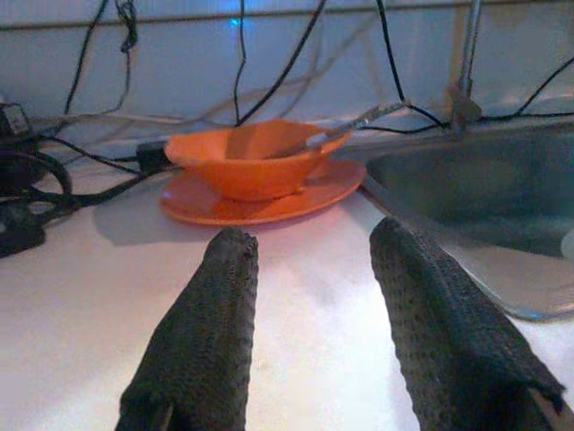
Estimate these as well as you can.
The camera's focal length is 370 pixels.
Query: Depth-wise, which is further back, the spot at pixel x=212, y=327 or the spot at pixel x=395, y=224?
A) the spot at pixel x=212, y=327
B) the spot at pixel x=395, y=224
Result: B)
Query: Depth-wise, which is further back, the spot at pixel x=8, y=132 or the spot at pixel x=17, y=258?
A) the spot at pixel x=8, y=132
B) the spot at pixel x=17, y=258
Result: A)
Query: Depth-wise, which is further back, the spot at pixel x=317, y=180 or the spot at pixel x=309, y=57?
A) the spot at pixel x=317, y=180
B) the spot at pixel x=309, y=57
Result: B)
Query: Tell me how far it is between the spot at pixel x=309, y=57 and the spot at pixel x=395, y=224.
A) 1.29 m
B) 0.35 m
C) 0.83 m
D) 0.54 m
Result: D)
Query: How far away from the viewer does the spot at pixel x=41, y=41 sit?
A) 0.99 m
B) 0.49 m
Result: B)
